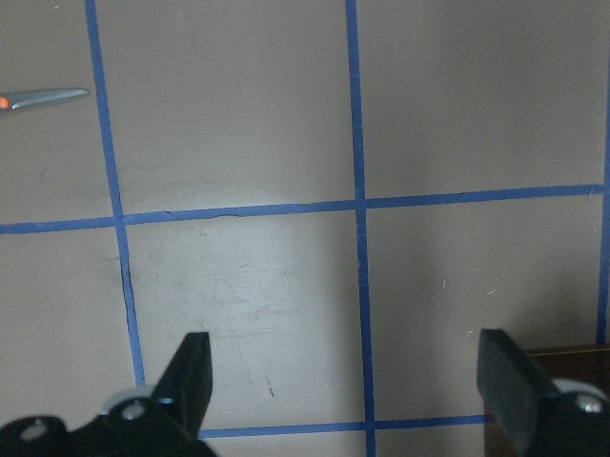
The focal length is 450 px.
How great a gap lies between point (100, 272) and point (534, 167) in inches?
17.37

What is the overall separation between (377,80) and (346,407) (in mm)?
335

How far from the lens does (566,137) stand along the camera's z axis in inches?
16.63

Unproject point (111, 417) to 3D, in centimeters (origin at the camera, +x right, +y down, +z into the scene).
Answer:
(-4.3, 4.1, 9.5)

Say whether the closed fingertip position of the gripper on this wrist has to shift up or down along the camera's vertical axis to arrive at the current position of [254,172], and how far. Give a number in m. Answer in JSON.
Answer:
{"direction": "up", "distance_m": 0.092}

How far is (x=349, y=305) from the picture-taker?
454mm

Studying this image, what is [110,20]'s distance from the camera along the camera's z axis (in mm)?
412

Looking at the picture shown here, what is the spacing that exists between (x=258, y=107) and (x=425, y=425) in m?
0.372

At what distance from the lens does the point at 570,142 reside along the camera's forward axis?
0.423 m

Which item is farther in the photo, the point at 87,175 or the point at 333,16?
the point at 87,175

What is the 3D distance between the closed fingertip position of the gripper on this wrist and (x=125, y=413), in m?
0.082

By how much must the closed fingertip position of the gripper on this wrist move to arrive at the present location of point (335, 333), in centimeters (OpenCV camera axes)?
(1.1, 7.1, 30.0)

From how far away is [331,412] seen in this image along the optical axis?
474 millimetres

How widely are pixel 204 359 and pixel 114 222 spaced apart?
354 millimetres

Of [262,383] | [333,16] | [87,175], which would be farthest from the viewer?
[262,383]

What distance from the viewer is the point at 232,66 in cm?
41.7

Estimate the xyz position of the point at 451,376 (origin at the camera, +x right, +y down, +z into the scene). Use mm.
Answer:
(144, 156, 464)

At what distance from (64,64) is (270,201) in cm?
23.3

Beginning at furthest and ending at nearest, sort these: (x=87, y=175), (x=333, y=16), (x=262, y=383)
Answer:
(x=262, y=383), (x=87, y=175), (x=333, y=16)

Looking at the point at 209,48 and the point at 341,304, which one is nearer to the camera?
the point at 209,48

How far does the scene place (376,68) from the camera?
1.362 feet

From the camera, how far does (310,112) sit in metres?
0.423

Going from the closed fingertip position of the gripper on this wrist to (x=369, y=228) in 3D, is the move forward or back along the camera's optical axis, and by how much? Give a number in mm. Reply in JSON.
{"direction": "forward", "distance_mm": 281}

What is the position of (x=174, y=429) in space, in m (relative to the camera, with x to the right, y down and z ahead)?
(-0.027, 0.040, 0.087)

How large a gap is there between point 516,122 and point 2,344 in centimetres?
56.7

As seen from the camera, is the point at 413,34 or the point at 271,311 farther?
the point at 271,311

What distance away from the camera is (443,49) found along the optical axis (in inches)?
16.20
